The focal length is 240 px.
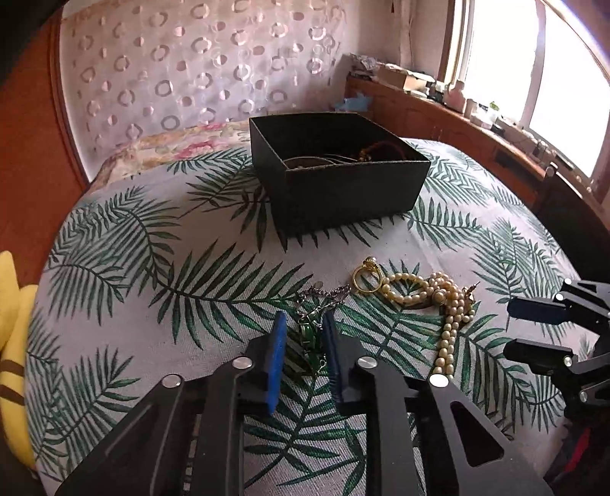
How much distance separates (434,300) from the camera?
0.142 metres

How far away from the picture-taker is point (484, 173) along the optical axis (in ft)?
1.034

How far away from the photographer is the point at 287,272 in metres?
0.156

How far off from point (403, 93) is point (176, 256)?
5.910ft

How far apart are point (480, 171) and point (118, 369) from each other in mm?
537

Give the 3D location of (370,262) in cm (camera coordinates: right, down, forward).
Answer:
(4.4, 0.2, 15.2)

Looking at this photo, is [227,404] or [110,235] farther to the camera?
[110,235]

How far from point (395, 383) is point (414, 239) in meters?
0.146

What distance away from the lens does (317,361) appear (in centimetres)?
11.7

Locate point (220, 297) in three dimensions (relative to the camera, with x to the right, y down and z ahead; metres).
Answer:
(-0.053, 0.023, 0.140)

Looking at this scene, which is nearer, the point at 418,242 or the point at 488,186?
the point at 418,242

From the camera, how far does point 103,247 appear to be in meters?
0.158

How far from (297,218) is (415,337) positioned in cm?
11.2

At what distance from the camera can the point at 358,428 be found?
9.5 cm

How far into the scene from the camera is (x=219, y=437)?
0.044 m

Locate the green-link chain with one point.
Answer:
(309, 336)

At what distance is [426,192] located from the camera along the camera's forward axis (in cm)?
23.7

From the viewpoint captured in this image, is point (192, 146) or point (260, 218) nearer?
point (260, 218)
